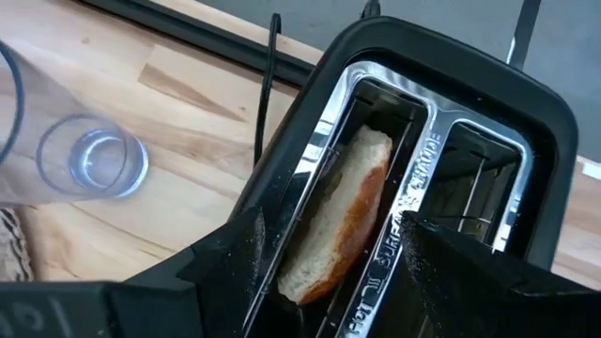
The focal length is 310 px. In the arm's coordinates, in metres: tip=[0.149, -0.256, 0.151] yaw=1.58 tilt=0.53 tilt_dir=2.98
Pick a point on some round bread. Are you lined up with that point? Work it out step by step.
Round bread: pixel (340, 218)
Going straight down, the gripper lands at: (325, 221)
Gap right in the picture ~ 0.006 m
Gap up in the picture ~ 0.001 m
Picture right, in the arm's axes = (cos(yaw), sin(yaw)) = (cos(1.58), sin(1.58)) = (-0.009, 1.000)
Picture up, in the arm's axes = (-sin(yaw), cos(yaw)) = (-1.000, -0.009)
Move = gap right * picture right + gap up * picture up = 0.006 * (-0.009, 1.000) + 0.001 * (-1.000, -0.009) = (-0.001, 0.006) m
Target = tip + move = (0.149, -0.256) + (-0.001, 0.006) = (0.148, -0.250) m
Distance to move = sqrt((-0.001)**2 + 0.006**2) = 0.006 m
Lined up (within 0.02 m)? 0.006 < 0.02, so yes
